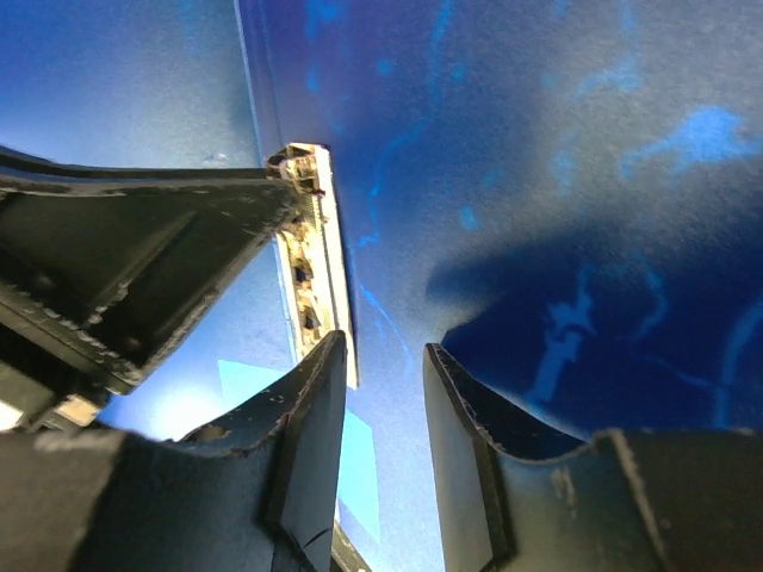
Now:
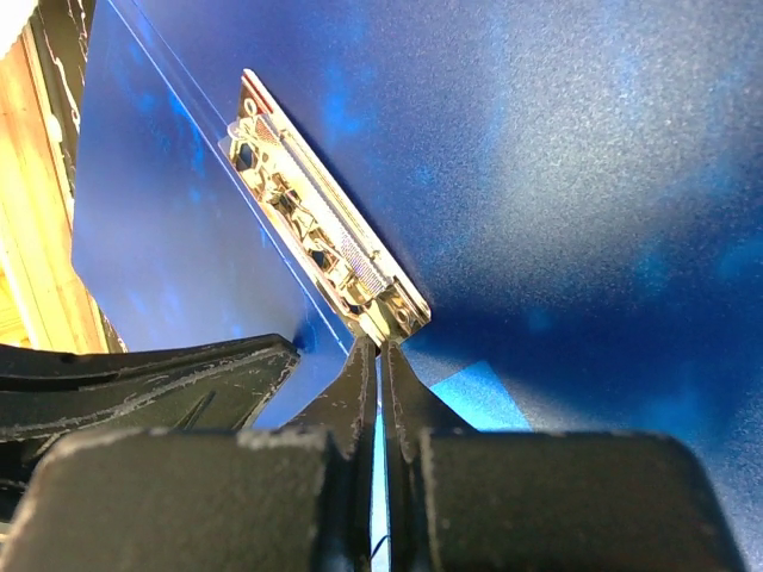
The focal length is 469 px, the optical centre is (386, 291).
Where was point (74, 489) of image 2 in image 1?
on the gripper
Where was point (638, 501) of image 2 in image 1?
on the gripper
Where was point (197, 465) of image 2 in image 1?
on the gripper
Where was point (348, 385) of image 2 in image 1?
on the gripper
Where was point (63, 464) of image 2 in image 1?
on the gripper
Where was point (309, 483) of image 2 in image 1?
on the gripper
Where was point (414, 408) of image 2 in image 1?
on the gripper
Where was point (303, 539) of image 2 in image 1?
on the gripper
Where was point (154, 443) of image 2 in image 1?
on the gripper
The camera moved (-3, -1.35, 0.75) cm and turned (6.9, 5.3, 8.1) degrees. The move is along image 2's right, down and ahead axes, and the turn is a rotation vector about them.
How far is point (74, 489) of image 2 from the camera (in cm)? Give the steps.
In image 1: it moves with the camera, so can't triangulate
Depth by eye ≈ 3.1 cm
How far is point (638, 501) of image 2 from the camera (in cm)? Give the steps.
In image 1: it moves with the camera, so can't triangulate
Depth by eye ≈ 3.1 cm
